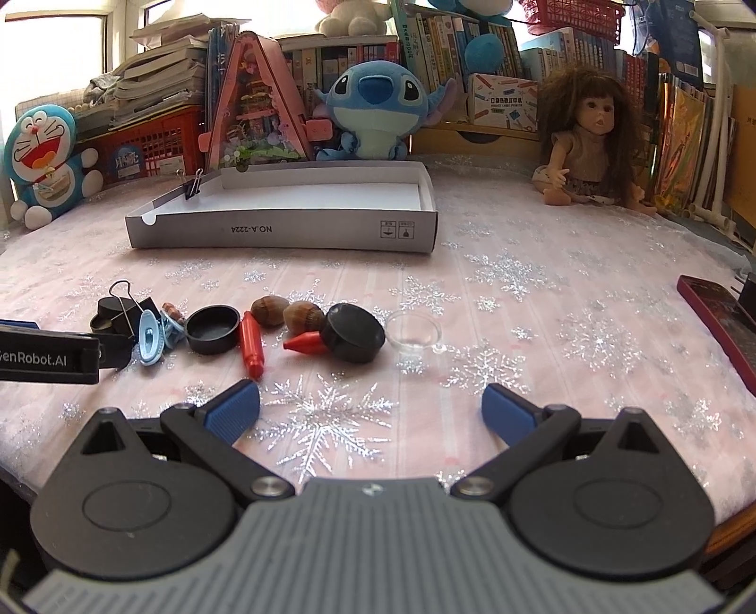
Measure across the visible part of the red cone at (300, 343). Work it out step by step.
Physical size ≈ 2.1 cm
Opposite edges: (283, 343), (323, 343)
Apparent size = 323 - 283 = 40 px
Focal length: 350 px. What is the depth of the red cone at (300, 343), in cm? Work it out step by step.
Distance = focal length · physical size / apparent size = 350 · 2.1 / 40 = 18.4 cm
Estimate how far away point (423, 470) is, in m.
0.126
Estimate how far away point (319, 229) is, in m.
0.277
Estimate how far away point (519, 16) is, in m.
0.517
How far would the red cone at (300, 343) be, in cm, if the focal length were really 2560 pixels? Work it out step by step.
Distance = focal length · physical size / apparent size = 2560 · 2.1 / 40 = 134.4 cm
